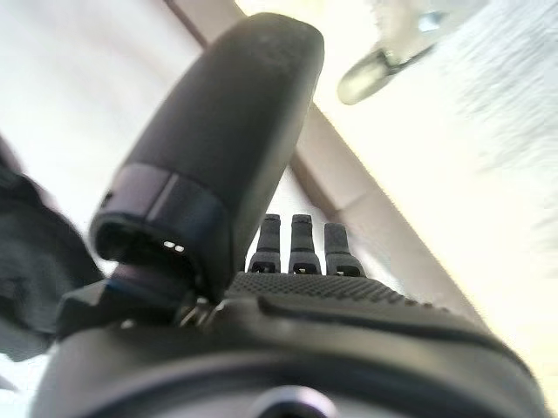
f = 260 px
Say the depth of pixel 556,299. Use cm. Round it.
About 56 centimeters
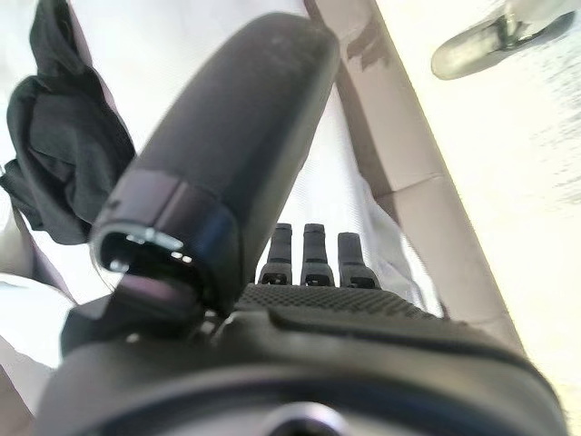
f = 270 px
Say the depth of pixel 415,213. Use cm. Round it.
About 43 centimeters
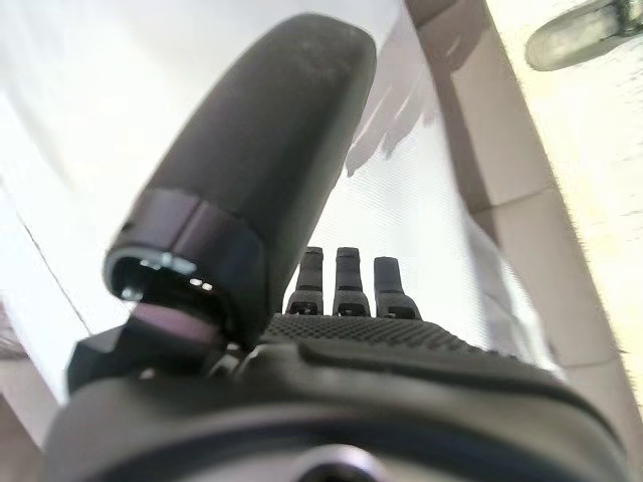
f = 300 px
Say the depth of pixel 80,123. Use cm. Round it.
About 31 centimeters
